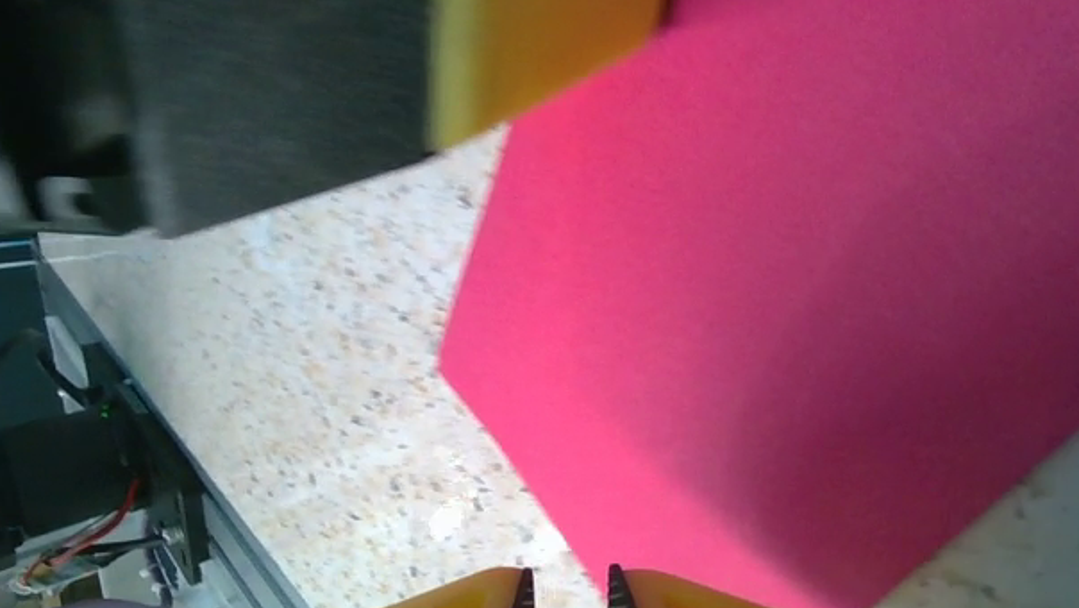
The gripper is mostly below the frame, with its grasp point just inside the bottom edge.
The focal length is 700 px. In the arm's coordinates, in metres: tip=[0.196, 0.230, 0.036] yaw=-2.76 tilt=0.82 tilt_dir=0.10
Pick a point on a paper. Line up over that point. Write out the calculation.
Paper: at (828, 263)
Going straight down, the gripper lands at: (703, 522)
Offset right in the picture ≈ 0.018 m
Offset up in the picture ≈ 0.045 m
Picture right, in the arm's axes = (cos(yaw), sin(yaw)) = (cos(-2.76), sin(-2.76)) = (-0.928, -0.372)
Picture up, in the arm's axes = (-sin(yaw), cos(yaw)) = (0.372, -0.928)
Move = offset right * picture right + offset up * picture up = 0.018 * (-0.928, -0.372) + 0.045 * (0.372, -0.928) = (0.000, -0.048) m
Goal = tip + move = (0.196, 0.230) + (0.000, -0.048) = (0.196, 0.182) m
Distance to move = sqrt(0.000^2 + (-0.048)^2) = 0.048 m
Lined up before the move (within 0.02 m)? 0.048 >= 0.02, so no
